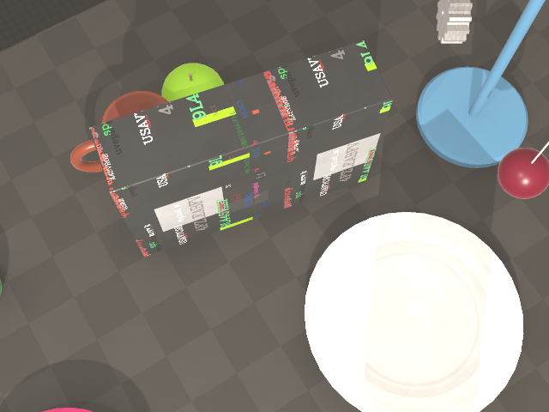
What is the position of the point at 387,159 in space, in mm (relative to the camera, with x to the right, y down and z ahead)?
(111, -46, 705)

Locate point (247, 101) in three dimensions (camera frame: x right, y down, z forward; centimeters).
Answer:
(-2.1, -7.9, 54.6)

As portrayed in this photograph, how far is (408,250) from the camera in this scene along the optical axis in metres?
0.665

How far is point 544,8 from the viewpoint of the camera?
0.771 m

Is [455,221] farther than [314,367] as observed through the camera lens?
Yes

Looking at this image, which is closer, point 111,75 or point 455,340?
point 455,340

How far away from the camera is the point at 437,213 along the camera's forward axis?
0.686 m

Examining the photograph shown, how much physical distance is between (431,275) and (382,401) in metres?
0.125

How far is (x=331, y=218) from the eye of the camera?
2.239ft

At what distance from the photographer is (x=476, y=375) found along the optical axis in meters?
0.620

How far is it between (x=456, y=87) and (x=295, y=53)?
168 mm

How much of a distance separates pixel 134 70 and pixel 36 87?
100mm

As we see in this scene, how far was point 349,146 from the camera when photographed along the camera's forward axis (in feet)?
1.977

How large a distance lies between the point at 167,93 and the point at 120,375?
0.261 metres

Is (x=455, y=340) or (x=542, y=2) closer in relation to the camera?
(x=542, y=2)

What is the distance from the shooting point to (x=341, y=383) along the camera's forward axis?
24.13 inches

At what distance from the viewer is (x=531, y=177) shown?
556 millimetres

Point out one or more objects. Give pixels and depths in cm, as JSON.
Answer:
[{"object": "box", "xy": [244, 147], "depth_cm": 53.2}, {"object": "ball", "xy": [523, 173], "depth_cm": 55.7}]
